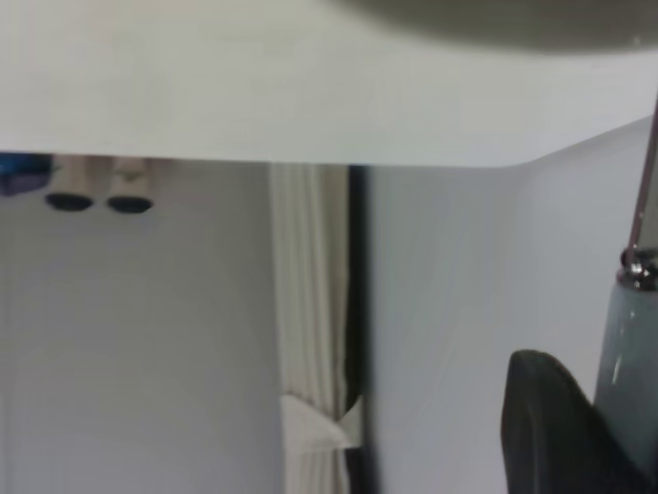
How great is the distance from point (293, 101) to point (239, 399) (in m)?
0.964

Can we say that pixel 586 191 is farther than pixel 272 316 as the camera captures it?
No

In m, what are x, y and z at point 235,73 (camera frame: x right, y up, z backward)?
(-0.053, 0.097, -0.338)

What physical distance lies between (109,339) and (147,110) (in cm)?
92.5

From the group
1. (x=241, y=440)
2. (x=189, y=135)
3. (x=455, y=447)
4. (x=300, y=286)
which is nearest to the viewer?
(x=189, y=135)

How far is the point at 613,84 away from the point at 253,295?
97.8 centimetres

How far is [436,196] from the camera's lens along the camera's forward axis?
765 mm

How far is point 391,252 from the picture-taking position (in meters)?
0.933

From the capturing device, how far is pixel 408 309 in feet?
2.849

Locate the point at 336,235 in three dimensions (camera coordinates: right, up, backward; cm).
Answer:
(0.1, 3.2, -104.1)

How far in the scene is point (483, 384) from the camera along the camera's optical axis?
0.659 meters

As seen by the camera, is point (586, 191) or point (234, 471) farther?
point (234, 471)

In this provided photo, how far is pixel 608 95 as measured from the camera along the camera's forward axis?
383mm

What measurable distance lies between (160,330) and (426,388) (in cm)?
62.0

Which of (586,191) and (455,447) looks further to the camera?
(455,447)

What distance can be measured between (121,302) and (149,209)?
0.188 metres

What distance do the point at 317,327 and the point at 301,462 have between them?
0.255 m

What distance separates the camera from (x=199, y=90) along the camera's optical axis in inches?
14.14

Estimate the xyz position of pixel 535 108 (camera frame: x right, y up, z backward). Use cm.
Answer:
(12.9, 9.4, -41.0)

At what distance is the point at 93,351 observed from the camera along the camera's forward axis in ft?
3.975

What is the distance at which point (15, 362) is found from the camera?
1.190 metres

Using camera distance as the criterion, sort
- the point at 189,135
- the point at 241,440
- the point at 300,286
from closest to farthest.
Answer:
the point at 189,135 → the point at 300,286 → the point at 241,440

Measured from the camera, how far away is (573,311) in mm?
505
